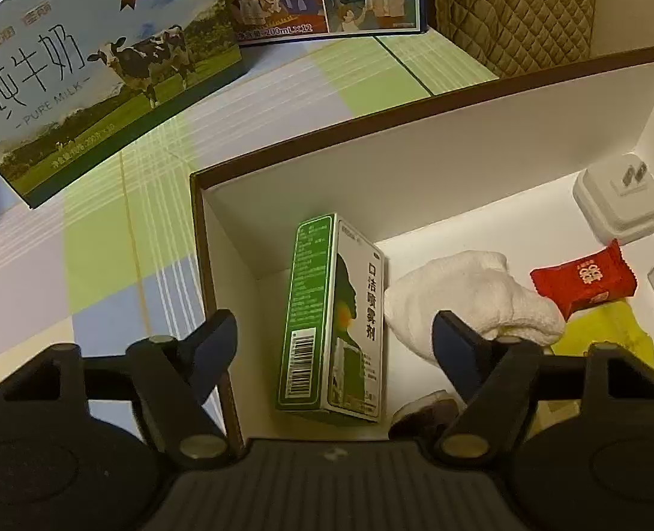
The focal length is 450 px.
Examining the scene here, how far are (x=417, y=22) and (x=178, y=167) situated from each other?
291mm

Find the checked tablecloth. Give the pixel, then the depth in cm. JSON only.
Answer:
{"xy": [108, 260], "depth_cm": 34.9}

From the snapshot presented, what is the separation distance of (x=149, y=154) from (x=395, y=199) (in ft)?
0.842

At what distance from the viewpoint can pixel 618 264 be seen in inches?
9.89

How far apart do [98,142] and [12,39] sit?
5.61 inches

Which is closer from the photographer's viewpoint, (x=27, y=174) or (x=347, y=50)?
(x=27, y=174)

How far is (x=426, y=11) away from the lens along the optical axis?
409mm

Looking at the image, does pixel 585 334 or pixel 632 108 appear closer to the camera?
pixel 585 334

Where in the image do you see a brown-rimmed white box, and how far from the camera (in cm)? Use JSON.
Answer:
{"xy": [426, 140], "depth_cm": 24.2}

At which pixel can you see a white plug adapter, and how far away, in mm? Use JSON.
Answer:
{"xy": [621, 200], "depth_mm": 269}

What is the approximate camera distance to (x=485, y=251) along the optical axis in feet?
0.996

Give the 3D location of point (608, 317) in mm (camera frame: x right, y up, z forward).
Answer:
(177, -38, 243)

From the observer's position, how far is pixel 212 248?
215 millimetres

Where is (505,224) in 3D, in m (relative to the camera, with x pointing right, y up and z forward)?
(0.131, 0.028, 0.310)

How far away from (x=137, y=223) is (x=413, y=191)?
0.235 m

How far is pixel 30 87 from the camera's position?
0.996 ft

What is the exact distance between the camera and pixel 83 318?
326mm

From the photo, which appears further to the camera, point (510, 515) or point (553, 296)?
point (553, 296)

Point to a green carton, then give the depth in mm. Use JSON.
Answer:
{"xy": [333, 320], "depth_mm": 233}

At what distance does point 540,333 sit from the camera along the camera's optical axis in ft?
0.751

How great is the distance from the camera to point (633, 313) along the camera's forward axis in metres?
0.258

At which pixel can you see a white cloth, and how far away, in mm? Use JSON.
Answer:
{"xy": [474, 302], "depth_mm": 228}

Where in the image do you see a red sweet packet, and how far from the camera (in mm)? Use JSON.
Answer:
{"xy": [585, 278], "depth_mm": 252}
